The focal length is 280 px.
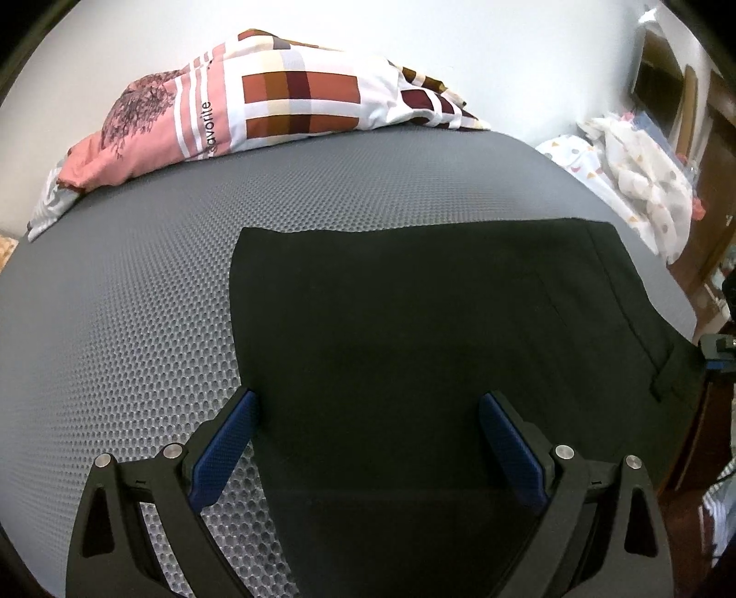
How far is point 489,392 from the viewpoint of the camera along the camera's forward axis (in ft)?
0.347

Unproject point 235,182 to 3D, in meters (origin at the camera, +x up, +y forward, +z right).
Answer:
(0.142, 0.263, -0.147)

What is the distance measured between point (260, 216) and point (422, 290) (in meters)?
0.163

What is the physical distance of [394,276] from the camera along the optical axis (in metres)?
0.149

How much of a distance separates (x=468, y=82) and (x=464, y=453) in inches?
29.97

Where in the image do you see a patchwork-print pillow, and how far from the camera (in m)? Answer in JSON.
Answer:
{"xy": [276, 101], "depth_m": 0.280}

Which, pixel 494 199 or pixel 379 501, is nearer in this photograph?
pixel 379 501

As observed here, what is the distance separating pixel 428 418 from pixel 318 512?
2.29 inches

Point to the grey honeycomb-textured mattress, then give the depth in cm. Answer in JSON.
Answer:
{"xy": [138, 285], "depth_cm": 16.6}

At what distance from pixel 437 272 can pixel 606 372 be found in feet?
0.386

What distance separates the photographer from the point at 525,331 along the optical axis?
0.131 m

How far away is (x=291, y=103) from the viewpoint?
0.290 m

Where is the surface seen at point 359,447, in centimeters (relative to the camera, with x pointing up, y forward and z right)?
(-5.3, 10.2, -0.3)

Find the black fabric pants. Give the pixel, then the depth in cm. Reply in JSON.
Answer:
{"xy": [437, 322], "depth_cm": 13.4}

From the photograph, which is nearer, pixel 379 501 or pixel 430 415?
pixel 379 501

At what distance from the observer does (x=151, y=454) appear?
3.82 inches

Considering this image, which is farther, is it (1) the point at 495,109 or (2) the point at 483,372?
(1) the point at 495,109

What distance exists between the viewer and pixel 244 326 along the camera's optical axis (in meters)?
0.135

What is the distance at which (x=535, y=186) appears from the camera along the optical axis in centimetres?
33.4

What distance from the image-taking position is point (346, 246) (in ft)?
0.537
